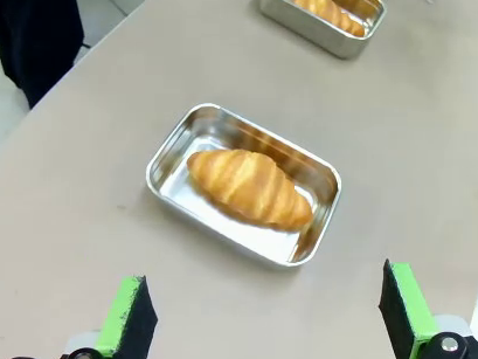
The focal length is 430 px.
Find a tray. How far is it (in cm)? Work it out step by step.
Location: (208, 126)
Endpoints: (164, 142), (325, 228)
Apparent size = sqrt((325 - 164)**2 + (228 - 142)**2) = 183 px
True size ~ 19.3 cm
Distance = focal length * true size / apparent size = 430 * 19.3 / 183 = 45.3 cm
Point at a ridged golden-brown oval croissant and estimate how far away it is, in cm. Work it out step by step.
Location: (248, 185)
Endpoints: (209, 151), (297, 229)
Apparent size = sqrt((297 - 209)**2 + (229 - 151)**2) = 118 px
True size ~ 12.8 cm
Distance = focal length * true size / apparent size = 430 * 12.8 / 118 = 46.6 cm
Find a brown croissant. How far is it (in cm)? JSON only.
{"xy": [320, 6], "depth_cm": 61.4}
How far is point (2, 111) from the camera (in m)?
1.38
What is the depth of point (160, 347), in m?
0.38
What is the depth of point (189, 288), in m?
0.41
